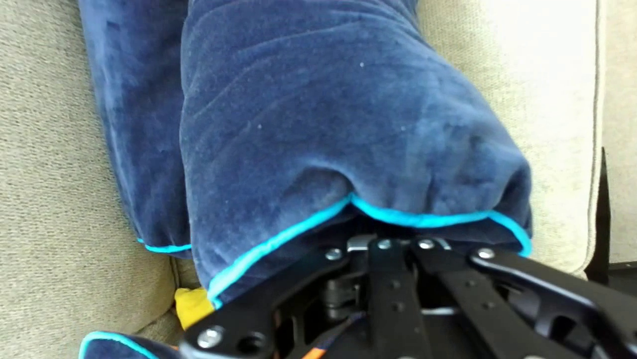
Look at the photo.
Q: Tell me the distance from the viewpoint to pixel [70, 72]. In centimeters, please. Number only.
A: 31.7
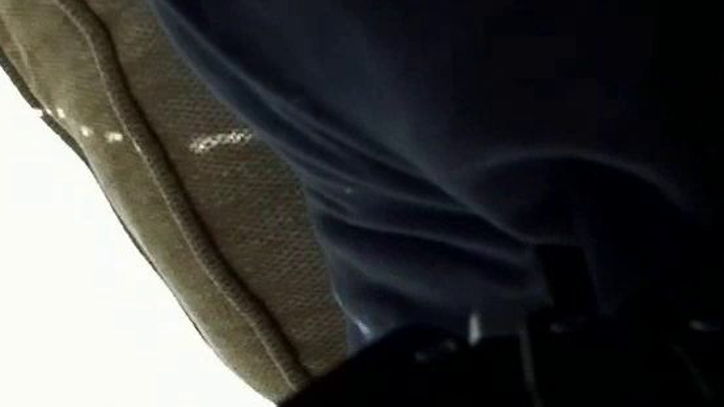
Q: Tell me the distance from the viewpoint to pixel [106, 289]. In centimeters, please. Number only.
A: 55.7
